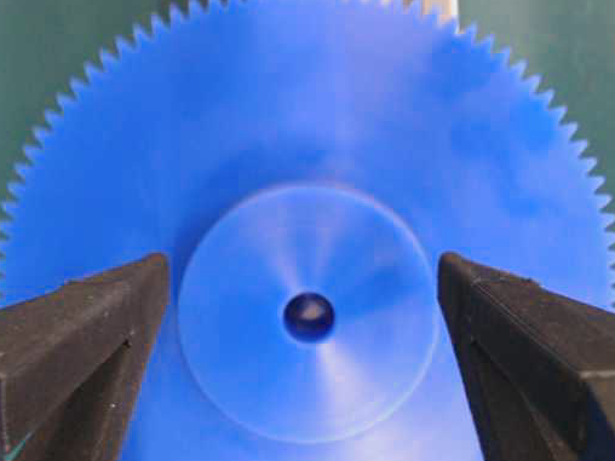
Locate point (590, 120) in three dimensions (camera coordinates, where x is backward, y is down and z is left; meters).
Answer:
(-0.271, -0.039, -0.100)

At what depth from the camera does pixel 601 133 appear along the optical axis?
270 mm

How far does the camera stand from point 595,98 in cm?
27.1

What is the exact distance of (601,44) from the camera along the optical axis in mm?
271

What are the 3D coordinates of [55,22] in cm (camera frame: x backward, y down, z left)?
(-30.2, -8.1, 9.8)

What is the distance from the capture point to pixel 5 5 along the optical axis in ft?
1.00

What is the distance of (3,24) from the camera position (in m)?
0.30

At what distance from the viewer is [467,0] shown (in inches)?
10.93

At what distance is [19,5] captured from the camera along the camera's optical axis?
0.30 meters

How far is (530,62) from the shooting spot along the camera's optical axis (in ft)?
0.90

